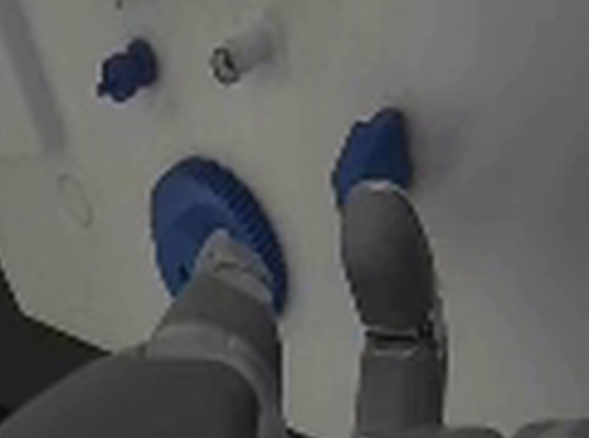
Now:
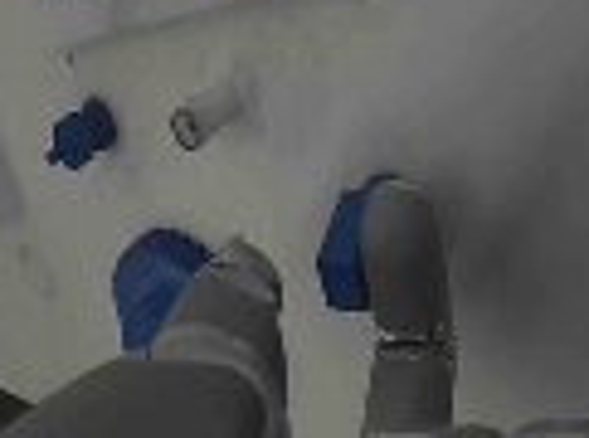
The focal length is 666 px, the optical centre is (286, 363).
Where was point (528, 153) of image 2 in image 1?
[509, 93]
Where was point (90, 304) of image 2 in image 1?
[125, 229]
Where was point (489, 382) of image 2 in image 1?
[483, 303]
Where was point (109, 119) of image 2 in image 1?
[153, 58]
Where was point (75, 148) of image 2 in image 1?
[122, 83]
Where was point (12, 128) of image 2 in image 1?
[60, 66]
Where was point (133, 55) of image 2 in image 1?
[177, 3]
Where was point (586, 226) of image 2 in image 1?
[557, 155]
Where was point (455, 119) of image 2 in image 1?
[450, 63]
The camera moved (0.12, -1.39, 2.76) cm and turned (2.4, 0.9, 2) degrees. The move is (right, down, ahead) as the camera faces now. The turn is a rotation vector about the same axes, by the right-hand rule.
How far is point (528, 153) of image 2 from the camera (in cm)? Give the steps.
In image 1: (509, 93)
Lens distortion: too large to triangulate
Depth ≈ 12.3 cm
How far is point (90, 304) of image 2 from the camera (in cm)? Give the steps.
In image 1: (125, 229)
Lens distortion: too large to triangulate
Depth ≈ 26.5 cm
